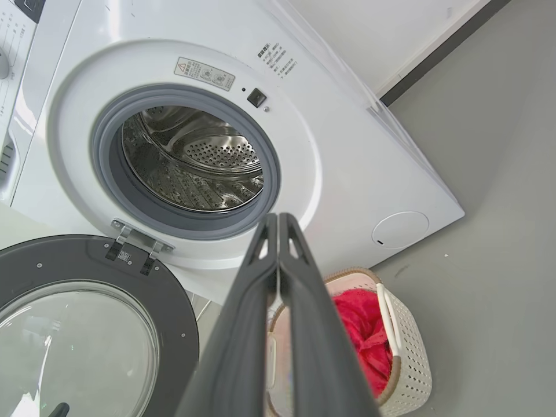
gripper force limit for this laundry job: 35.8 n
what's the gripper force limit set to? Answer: 35.8 n
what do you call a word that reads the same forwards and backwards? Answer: it's called a palindrome.
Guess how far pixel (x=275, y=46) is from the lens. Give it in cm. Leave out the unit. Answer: 35.7
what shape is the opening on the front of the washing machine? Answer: round
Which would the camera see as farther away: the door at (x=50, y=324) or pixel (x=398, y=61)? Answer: pixel (x=398, y=61)
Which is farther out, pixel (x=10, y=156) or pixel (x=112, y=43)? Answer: pixel (x=10, y=156)
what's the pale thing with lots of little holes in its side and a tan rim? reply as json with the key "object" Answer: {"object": "laundry basket"}
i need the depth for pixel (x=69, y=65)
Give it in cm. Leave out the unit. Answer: 37.5
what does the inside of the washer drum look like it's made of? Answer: shiny metal
